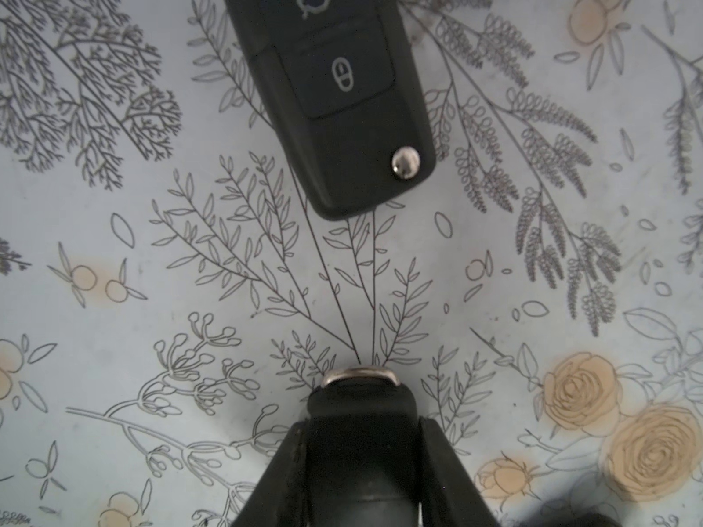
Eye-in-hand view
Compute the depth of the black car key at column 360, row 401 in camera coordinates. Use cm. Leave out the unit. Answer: 8.4
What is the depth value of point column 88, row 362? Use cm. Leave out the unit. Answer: 9.1
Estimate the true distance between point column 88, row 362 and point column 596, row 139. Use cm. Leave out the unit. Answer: 16.2
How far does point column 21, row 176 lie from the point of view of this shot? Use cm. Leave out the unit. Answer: 8.1
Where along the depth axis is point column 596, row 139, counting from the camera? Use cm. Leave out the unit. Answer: 8.3
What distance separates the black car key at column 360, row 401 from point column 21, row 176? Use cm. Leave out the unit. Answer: 10.7
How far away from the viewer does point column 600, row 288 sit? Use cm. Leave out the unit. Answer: 9.2
